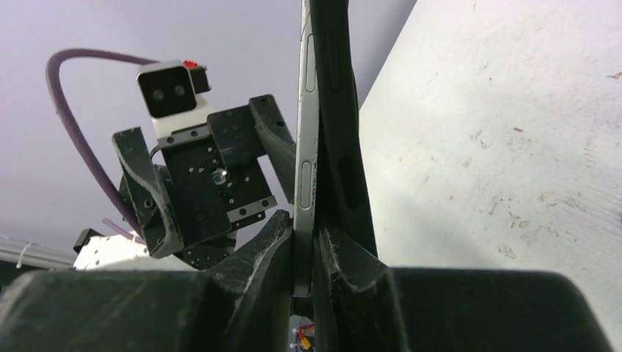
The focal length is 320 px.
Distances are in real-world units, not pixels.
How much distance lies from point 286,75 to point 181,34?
22.3 cm

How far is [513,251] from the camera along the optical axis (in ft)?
1.05

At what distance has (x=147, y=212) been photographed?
22.8 centimetres

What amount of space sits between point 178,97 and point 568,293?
11.51 inches

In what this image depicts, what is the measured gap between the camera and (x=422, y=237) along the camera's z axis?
0.43 metres

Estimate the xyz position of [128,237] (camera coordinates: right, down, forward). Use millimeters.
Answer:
(-246, 84, 432)

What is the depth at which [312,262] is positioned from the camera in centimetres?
11.7

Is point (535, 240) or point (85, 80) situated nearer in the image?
point (535, 240)

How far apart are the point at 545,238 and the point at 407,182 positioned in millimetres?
219

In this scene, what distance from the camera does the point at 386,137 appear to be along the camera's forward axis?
59.3 centimetres

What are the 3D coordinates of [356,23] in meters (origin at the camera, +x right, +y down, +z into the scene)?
(0.104, -0.335, 0.696)

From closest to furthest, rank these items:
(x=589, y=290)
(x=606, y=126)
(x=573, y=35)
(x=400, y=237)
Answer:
(x=589, y=290) → (x=606, y=126) → (x=573, y=35) → (x=400, y=237)

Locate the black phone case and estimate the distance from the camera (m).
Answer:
(339, 125), 0.115 m

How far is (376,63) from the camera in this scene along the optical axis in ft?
2.43

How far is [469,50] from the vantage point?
18.87 inches

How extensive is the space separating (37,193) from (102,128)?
0.20 m

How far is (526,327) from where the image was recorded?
0.03 m

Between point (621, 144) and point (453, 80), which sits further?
point (453, 80)
